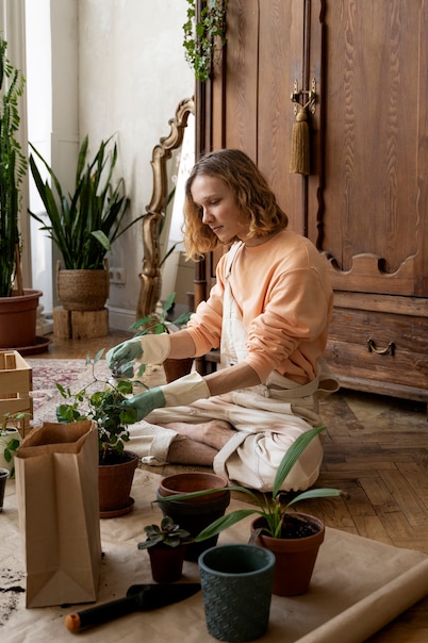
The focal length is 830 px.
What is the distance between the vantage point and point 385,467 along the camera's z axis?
2546 mm

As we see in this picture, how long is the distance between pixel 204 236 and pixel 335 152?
101cm

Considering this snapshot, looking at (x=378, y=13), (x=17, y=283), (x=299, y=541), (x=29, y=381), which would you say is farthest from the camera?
(x=17, y=283)

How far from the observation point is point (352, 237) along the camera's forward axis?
3.31m

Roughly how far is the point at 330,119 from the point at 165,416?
1435 mm

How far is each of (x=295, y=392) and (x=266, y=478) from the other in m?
0.30

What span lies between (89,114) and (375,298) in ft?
10.0

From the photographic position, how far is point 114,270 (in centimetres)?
558

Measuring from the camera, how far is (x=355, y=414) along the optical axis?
3.25 metres

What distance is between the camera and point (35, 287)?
572 centimetres

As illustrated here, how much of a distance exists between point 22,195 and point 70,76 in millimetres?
1025

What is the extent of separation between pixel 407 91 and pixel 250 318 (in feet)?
3.97

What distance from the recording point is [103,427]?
197 cm

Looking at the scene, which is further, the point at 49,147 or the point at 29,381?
the point at 49,147

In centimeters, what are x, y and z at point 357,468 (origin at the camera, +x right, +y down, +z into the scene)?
(44, 45, 253)

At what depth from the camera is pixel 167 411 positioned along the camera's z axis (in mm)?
2668

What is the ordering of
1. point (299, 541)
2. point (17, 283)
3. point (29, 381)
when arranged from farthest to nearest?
point (17, 283) → point (29, 381) → point (299, 541)

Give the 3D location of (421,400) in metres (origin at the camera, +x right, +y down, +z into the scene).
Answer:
(0.78, 0.30, 3.12)

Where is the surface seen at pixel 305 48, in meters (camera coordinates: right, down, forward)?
(0.37, -1.10, 3.34)

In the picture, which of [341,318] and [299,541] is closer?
[299,541]

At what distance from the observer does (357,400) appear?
3.48 meters

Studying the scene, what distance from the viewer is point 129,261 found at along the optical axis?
5.47 meters
